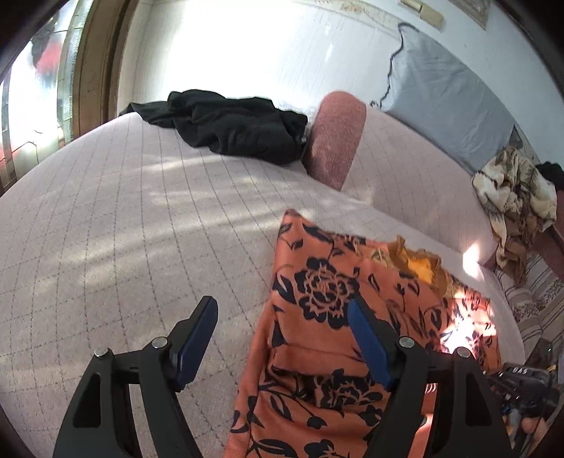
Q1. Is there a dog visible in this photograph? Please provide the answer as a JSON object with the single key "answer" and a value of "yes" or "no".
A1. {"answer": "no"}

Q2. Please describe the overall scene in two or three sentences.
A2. The photograph shows a bed with a pale, quilted-looking cover, on which orange fabric with a dark floral pattern is laid out. A crumpled black cloth, a reddish cylindrical cushion and a grey pillow are visible farther back. Dark gripper fingers extend into the view from the bottom edge.

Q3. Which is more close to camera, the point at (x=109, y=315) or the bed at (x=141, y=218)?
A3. The point at (x=109, y=315) is closer.

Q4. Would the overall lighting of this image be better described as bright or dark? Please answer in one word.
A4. Bright

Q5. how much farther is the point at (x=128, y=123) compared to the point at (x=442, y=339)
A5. By about 148 mm.

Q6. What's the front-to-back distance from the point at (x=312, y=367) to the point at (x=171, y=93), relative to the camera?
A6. That's about 258 mm.

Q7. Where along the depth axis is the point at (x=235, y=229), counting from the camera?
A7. Roughly 249 mm from the viewpoint.

